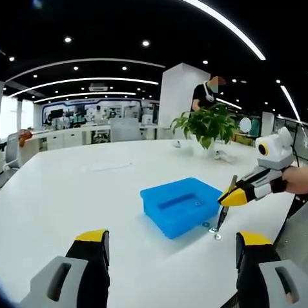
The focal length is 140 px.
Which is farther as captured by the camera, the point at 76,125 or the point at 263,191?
the point at 76,125

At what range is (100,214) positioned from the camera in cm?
27.8

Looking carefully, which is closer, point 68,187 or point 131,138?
point 68,187

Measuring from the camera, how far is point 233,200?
0.197m

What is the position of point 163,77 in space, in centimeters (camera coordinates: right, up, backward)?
(19.8, 216.5, -343.2)

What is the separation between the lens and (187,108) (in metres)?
2.942

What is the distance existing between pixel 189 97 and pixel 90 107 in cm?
360.8

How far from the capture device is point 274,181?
167mm

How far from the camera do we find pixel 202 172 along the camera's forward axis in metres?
0.548

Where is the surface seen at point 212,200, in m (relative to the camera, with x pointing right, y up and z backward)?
(0.145, -0.117, -0.307)

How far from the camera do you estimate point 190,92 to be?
287.9 cm

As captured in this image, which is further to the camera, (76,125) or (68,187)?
(76,125)

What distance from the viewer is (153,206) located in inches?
9.58

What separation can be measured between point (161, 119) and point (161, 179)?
3.211 m

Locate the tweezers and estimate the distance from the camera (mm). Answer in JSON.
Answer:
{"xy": [221, 218], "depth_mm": 217}

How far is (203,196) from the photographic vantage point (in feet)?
1.097

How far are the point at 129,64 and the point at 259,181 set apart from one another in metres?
4.284

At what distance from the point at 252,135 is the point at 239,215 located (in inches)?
63.64
